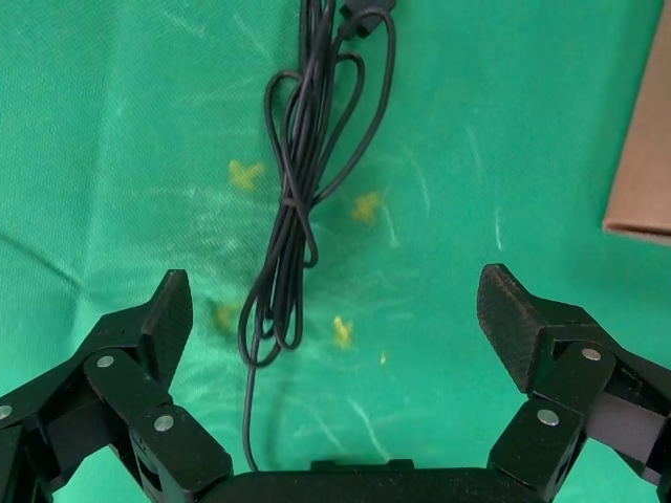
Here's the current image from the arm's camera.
The camera sees pixel column 241, row 37 at a depth of 17.3 centimeters.
In camera coordinates, pixel column 627, row 288 has a depth of 26.3 centimeters.
Measured from the camera, pixel column 424, row 429 is 23.3 centimeters away.
The depth at pixel column 57, row 210 is 16.2 centimeters.
